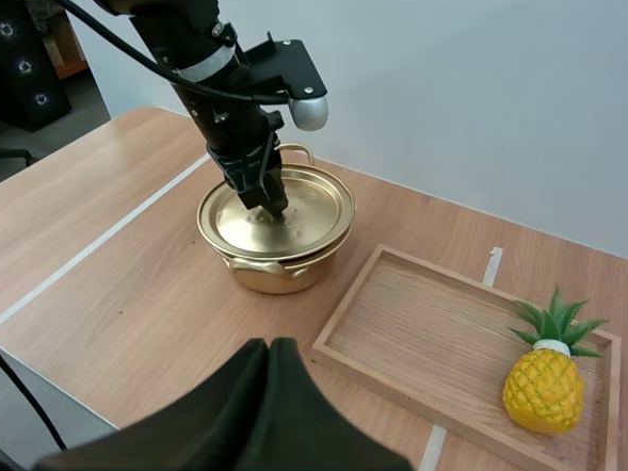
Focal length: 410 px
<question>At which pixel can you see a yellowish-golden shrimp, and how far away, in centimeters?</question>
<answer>I can't answer that: there isn't a yellowish-golden shrimp in the photo.</answer>
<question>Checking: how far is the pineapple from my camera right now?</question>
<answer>About 31.8 cm from the camera.</answer>
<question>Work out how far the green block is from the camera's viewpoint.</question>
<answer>I don't see the green block anywhere in the frame.</answer>
